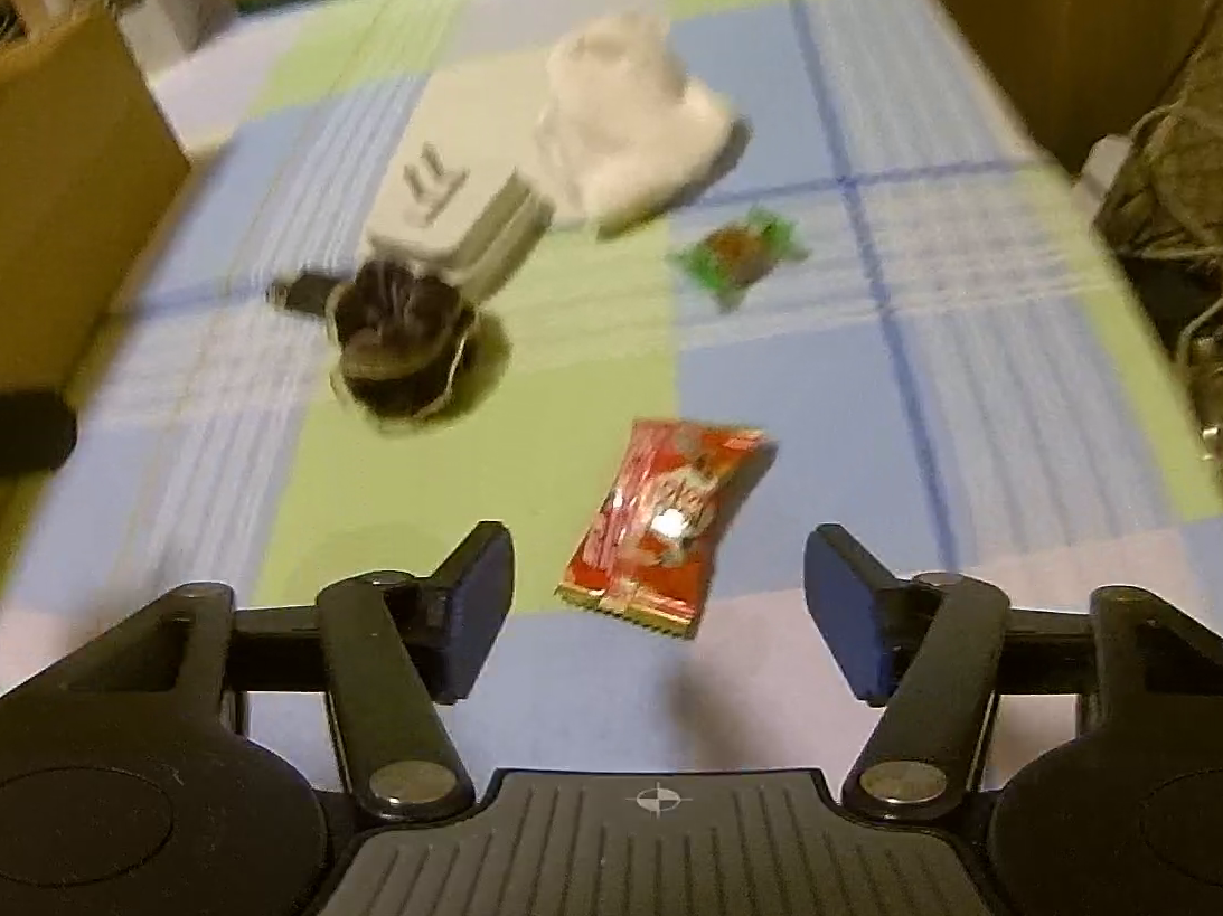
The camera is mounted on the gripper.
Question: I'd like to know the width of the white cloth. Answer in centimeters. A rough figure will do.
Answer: 7 centimetres

